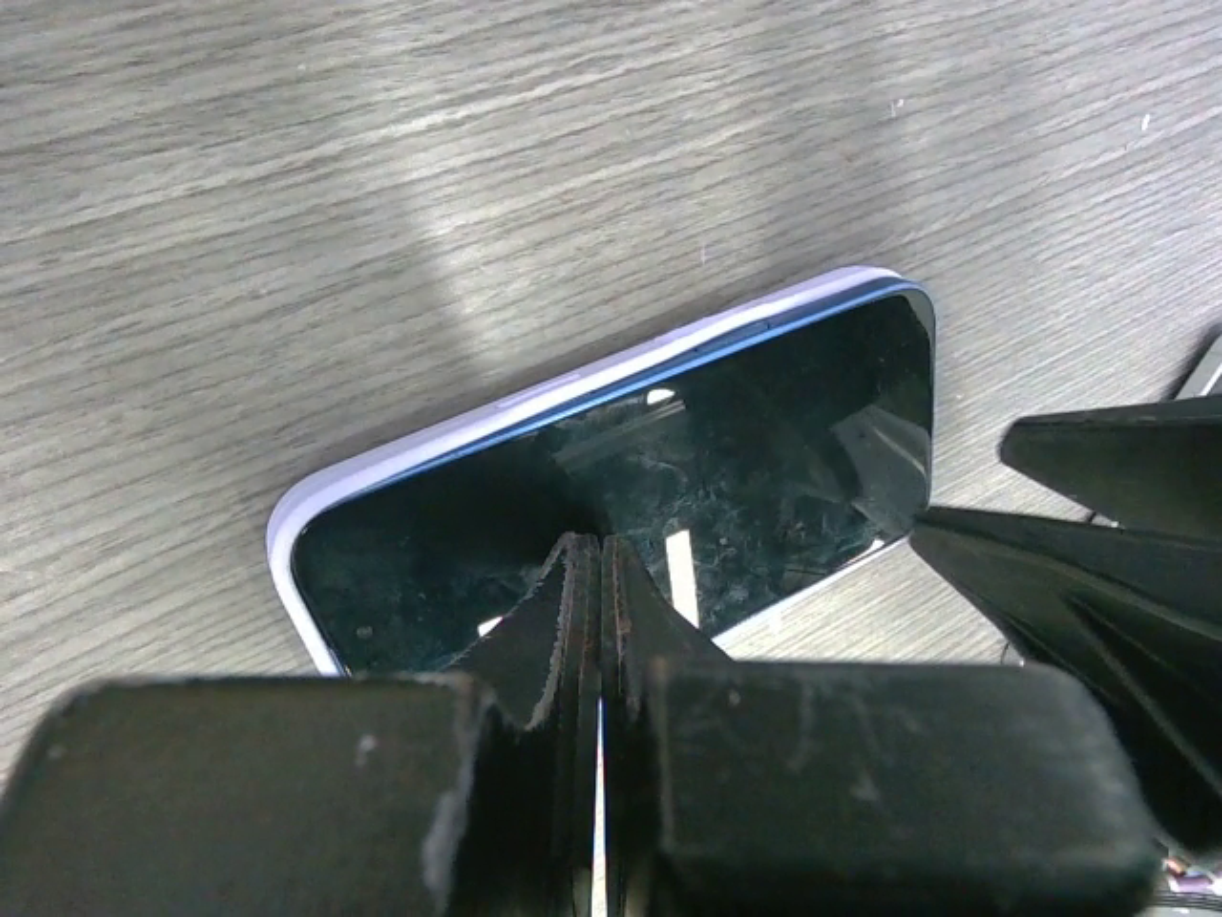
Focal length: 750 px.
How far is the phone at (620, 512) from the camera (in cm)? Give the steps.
Real span ≈ 15.2 cm
Endpoints: (302, 638), (931, 390)
Span in the image = sqrt((931 - 302)^2 + (638 - 390)^2) = 676 px
Distance = focal length * real span / span in the image = 750 * 15.2 / 676 = 16.9 cm
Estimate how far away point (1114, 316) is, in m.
0.229
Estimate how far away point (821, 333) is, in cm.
16.4
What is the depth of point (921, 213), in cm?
18.1
